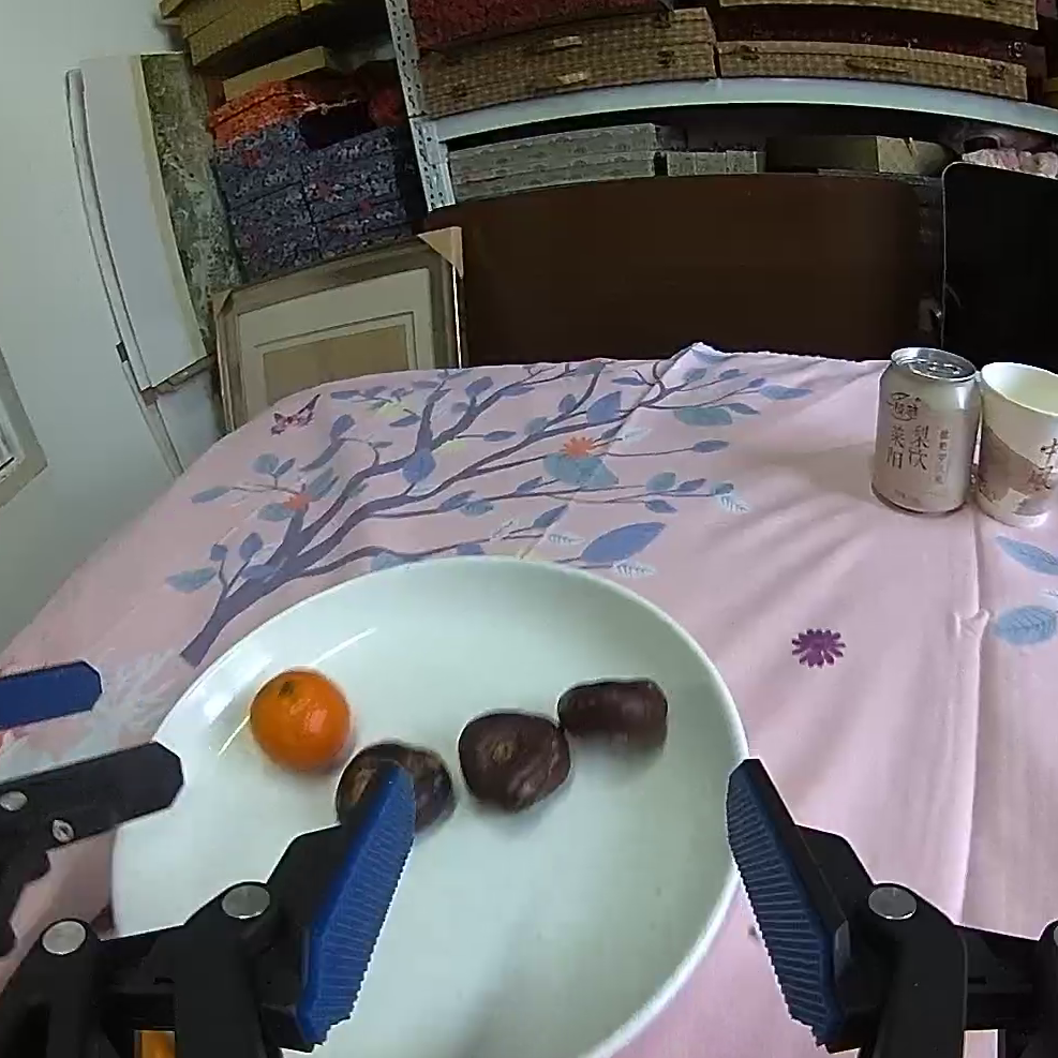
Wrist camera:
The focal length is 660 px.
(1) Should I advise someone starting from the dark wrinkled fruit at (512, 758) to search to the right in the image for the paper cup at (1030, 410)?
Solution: Yes
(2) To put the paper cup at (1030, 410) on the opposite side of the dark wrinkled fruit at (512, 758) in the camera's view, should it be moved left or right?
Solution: Left
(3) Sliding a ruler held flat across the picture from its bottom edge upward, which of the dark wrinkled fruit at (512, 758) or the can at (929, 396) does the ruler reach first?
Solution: The dark wrinkled fruit
